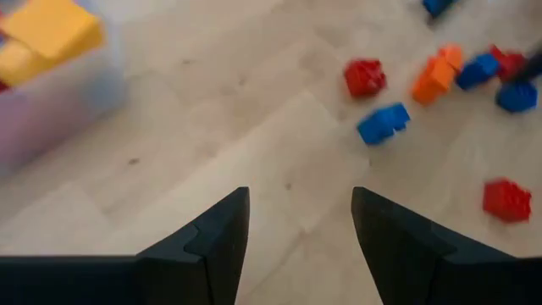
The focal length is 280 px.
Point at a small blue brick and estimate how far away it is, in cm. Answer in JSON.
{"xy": [386, 121], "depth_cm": 23.3}
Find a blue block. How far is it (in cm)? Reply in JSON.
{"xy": [518, 93], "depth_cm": 31.4}
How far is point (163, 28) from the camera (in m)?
0.244
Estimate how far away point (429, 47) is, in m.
0.335
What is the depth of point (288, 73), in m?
0.263
